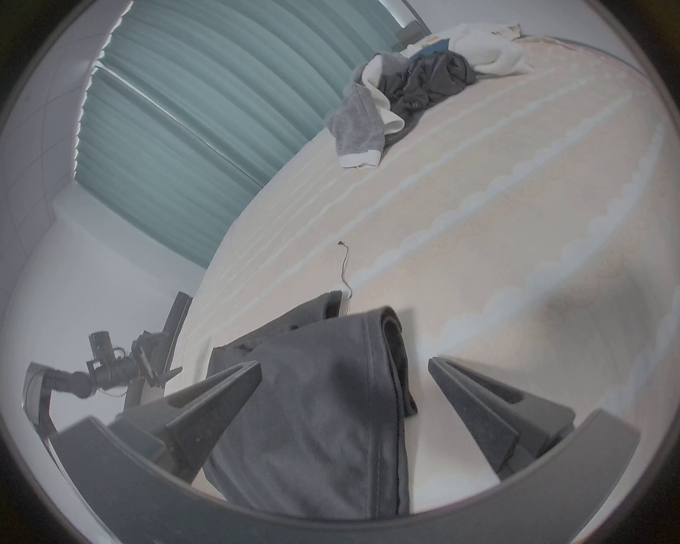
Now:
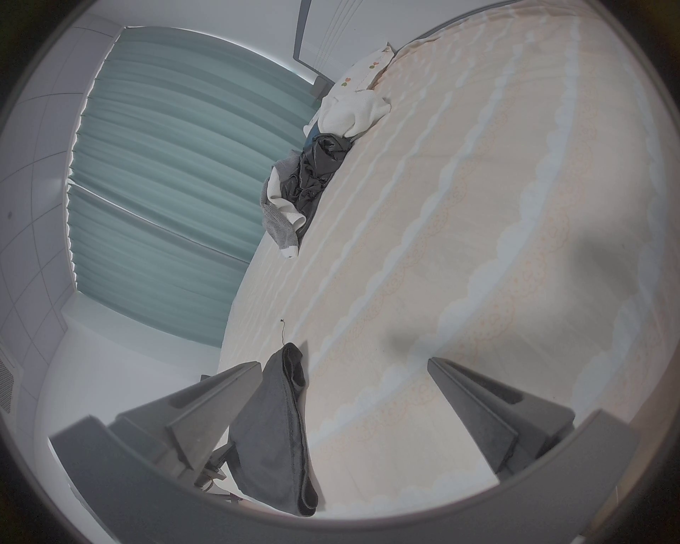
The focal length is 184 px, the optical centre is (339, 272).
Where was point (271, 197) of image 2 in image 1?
[368, 80]
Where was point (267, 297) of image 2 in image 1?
[300, 213]
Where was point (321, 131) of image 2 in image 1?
[450, 49]
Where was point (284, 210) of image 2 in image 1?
[378, 103]
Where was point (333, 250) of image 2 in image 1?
[486, 164]
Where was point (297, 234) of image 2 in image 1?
[386, 140]
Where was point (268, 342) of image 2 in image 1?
[296, 273]
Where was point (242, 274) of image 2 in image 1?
[251, 196]
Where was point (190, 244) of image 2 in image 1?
[205, 149]
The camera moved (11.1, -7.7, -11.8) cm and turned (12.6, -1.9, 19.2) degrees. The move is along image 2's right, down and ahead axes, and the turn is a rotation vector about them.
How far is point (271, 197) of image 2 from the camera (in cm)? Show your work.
Same point in image 1: (368, 80)
Lens distortion: too large to triangulate
Depth ≈ 37.7 cm
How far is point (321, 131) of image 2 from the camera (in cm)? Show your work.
Same point in image 1: (450, 49)
Lens distortion: too large to triangulate
Depth ≈ 35.7 cm
